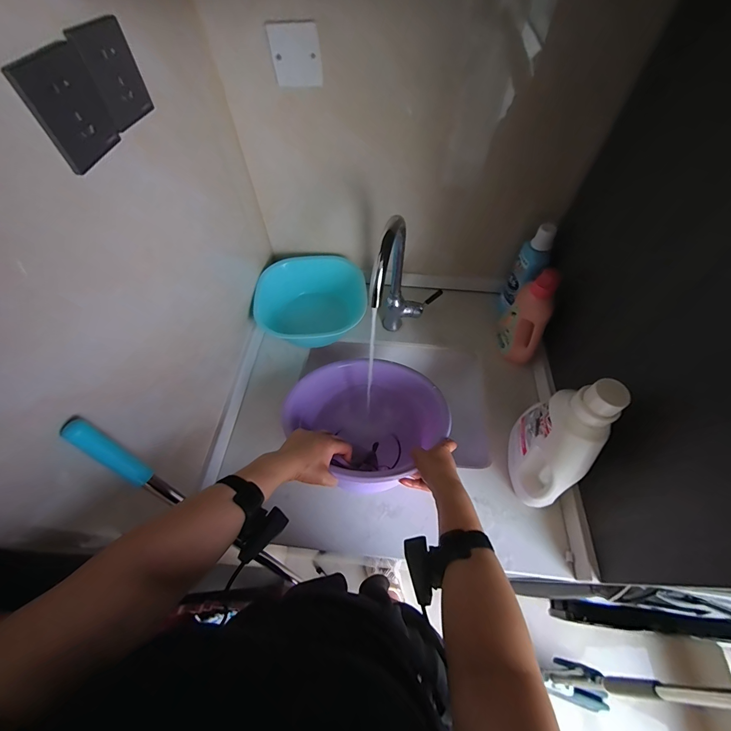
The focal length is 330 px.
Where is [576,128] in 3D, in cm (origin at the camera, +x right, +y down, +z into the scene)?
(42.2, -47.3, 66.8)

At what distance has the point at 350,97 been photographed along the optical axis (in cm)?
62.2

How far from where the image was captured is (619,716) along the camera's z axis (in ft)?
4.300

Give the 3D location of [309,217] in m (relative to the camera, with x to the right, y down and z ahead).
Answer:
(-0.135, -0.357, 0.810)

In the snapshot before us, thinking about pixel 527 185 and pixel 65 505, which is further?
pixel 527 185

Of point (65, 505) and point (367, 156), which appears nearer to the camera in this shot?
point (65, 505)

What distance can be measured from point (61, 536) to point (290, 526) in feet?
1.216

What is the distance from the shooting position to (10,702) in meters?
0.202

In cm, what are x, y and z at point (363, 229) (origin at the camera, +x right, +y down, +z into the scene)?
(-0.4, -34.5, 84.5)

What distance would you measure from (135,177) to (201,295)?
0.239 metres

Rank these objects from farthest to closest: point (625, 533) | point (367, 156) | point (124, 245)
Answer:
point (367, 156) → point (625, 533) → point (124, 245)

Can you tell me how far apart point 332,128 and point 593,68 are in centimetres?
49.0

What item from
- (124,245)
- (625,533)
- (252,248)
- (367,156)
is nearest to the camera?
(124,245)

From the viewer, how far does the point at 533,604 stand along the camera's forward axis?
1309mm

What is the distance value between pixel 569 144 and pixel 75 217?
85.6 cm

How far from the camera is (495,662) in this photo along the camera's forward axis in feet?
0.965

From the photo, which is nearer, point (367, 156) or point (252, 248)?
point (367, 156)

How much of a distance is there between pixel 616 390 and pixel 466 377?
1.360ft

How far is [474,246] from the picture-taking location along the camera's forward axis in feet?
2.885

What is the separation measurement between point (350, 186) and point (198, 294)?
416mm

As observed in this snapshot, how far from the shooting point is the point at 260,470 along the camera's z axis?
1.568 ft

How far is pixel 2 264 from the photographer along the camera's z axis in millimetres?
296

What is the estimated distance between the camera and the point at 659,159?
513mm
